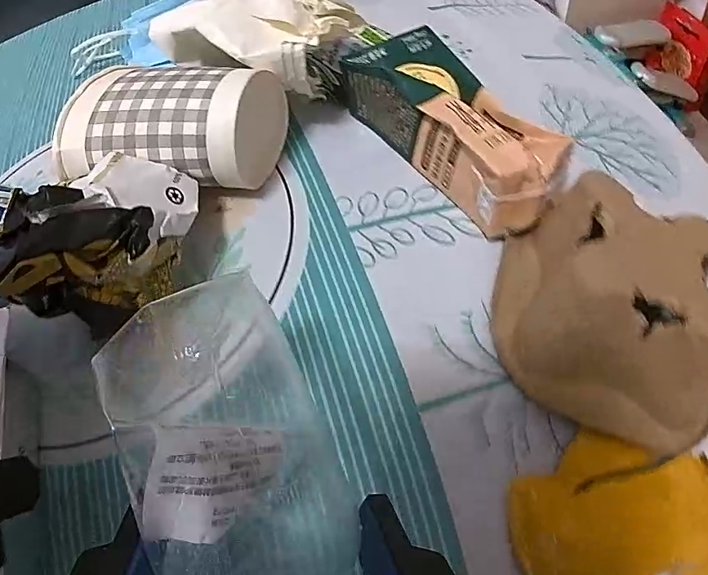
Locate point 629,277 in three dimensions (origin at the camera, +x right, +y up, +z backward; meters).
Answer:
(0.101, 0.008, -0.164)

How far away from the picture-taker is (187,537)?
0.295 feet

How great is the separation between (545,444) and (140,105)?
0.232m

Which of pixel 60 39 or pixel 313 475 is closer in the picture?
pixel 313 475

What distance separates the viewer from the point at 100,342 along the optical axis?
20.0cm

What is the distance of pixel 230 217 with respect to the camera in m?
0.240

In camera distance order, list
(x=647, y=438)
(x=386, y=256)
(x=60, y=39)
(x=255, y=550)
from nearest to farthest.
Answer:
(x=255, y=550), (x=647, y=438), (x=386, y=256), (x=60, y=39)

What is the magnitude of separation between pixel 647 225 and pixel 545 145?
6.4 centimetres

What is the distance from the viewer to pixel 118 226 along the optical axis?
175 mm

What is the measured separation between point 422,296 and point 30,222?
16.4 cm

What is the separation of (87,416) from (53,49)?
0.396 meters

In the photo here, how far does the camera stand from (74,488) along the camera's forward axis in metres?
0.164

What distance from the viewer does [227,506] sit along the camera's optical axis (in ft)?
0.307

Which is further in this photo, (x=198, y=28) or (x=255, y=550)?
(x=198, y=28)

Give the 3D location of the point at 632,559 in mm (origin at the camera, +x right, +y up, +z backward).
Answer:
(107, -89, -141)

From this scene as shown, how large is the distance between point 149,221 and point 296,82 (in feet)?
0.375

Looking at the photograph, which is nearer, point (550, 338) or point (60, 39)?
point (550, 338)

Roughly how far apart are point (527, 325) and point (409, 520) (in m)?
0.086

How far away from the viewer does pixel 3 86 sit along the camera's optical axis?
0.356 metres

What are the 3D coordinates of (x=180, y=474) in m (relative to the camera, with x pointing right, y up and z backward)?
(-0.036, -0.039, -0.096)

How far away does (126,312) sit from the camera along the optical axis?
19.0 centimetres

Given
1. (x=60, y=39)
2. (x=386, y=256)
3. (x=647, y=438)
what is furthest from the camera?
(x=60, y=39)

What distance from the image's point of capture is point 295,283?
21.7cm
